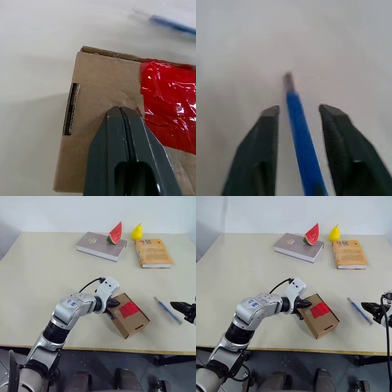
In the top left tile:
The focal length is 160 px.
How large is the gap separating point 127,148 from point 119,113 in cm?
2.6

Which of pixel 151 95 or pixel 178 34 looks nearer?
pixel 151 95

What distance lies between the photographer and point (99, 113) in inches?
3.78

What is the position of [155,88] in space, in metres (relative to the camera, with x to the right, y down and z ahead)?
(0.039, -0.007, 0.107)

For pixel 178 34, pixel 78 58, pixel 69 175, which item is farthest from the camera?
pixel 178 34

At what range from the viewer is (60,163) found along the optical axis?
8.3 cm

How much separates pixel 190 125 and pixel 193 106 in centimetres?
1.4

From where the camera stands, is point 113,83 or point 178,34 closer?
point 113,83

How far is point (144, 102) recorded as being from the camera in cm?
10.2

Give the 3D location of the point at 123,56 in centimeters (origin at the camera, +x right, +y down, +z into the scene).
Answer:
(1.9, -3.1, 11.9)

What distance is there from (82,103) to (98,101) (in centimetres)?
1.0

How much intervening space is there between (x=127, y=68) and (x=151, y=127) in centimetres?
4.5

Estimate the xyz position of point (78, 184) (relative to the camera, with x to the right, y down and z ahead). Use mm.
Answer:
(-10, 42, 78)

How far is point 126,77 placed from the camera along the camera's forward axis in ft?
0.36

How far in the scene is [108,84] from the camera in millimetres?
106

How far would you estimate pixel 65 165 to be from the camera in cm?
8.2

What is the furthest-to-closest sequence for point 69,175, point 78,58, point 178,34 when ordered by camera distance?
point 178,34 > point 78,58 > point 69,175

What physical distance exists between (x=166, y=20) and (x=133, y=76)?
0.520ft

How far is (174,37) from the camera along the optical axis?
0.20 meters

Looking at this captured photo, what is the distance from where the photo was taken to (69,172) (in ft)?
0.26

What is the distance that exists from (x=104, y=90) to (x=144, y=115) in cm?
3.0

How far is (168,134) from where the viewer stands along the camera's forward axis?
92mm
